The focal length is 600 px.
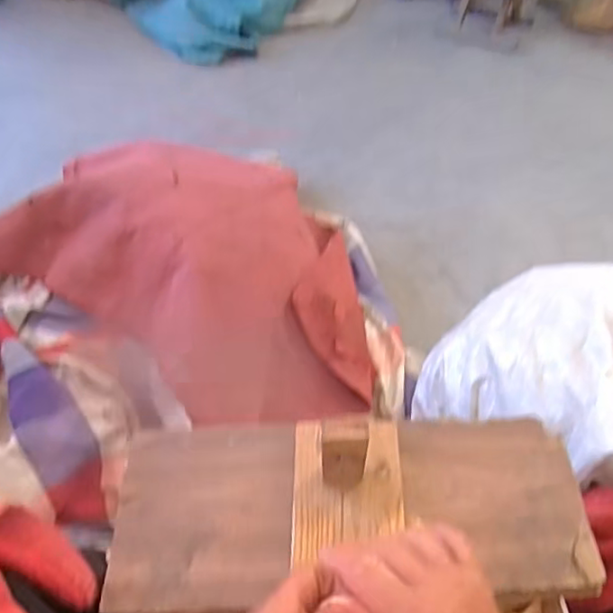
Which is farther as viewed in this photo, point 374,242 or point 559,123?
point 559,123

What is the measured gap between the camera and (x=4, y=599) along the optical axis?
1.158 ft

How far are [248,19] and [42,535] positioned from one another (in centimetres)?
156.5

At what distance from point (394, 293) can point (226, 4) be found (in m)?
0.952

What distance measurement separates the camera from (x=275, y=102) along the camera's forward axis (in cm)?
148.7

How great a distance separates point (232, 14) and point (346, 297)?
979mm

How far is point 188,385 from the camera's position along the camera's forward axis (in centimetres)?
78.5

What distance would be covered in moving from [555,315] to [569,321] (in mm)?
22

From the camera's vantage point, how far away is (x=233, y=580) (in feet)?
1.498

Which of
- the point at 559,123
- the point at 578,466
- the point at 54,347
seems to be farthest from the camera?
the point at 559,123

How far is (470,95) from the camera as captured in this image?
1.457 meters

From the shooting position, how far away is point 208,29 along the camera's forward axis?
1592 millimetres

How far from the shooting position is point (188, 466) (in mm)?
520

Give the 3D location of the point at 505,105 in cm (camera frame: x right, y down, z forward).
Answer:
(48.2, -48.0, 145.6)

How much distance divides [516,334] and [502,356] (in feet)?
0.109

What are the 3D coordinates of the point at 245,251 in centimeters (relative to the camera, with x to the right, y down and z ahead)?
(-8.1, -7.4, 85.5)

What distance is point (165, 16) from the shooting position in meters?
1.631

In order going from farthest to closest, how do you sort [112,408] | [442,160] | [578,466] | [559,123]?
[559,123] > [442,160] > [112,408] > [578,466]

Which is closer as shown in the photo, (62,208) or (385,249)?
(62,208)

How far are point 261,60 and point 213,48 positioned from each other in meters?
0.121

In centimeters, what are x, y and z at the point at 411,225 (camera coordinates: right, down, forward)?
(21.3, -16.0, 121.2)

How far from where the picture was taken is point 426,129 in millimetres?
1362

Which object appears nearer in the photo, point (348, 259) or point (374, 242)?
point (348, 259)
